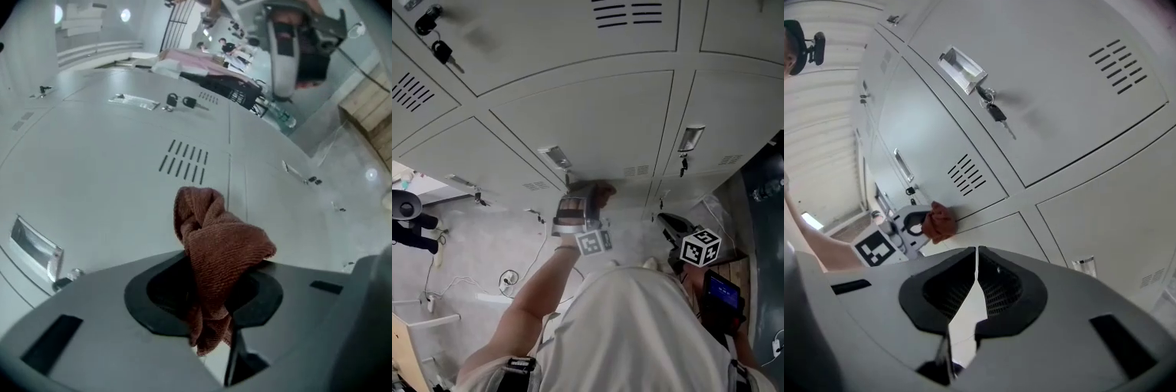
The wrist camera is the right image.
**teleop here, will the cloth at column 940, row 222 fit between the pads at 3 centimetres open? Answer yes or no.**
no

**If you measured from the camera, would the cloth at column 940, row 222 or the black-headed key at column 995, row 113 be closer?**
the black-headed key

